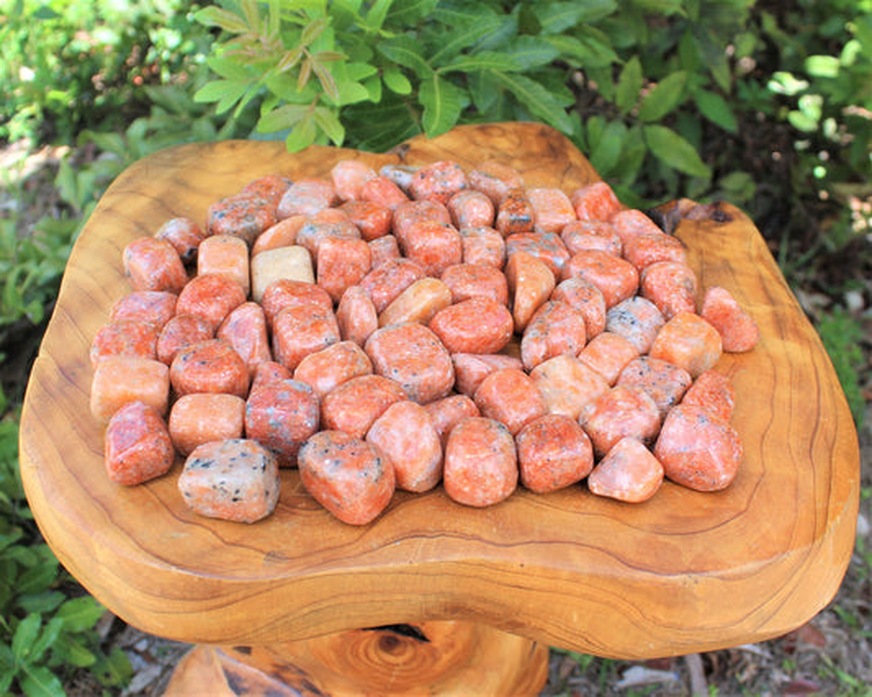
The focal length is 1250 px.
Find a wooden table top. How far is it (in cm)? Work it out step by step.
Position in the image: (434, 537)
Endpoints: (22, 426), (853, 511)
Size in the image = √((853 − 22)² + (511 − 426)²) = 835 px
True size ≈ 23.9 cm
Distance from the camera = focal length × true size / size in the image = 1250 × 23.9 / 835 = 35.8 cm
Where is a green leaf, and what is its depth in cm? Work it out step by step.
Position in the image: (537, 100)
Endpoints: (494, 71), (573, 128)
Size in the image = √((573 − 494)² + (128 − 71)²) = 97 px
True size ≈ 4.1 cm
Distance from the camera = focal length × true size / size in the image = 1250 × 4.1 / 97 = 52.8 cm
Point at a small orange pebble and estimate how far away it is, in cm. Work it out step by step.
Position in the image: (231, 480)
Endpoints: (179, 478), (278, 483)
Size in the image = √((278 − 179)² + (483 − 478)²) = 99 px
True size ≈ 2.8 cm
Distance from the camera = focal length × true size / size in the image = 1250 × 2.8 / 99 = 35.4 cm
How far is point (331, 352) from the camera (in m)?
0.395
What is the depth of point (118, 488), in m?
0.364
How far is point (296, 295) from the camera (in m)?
0.423
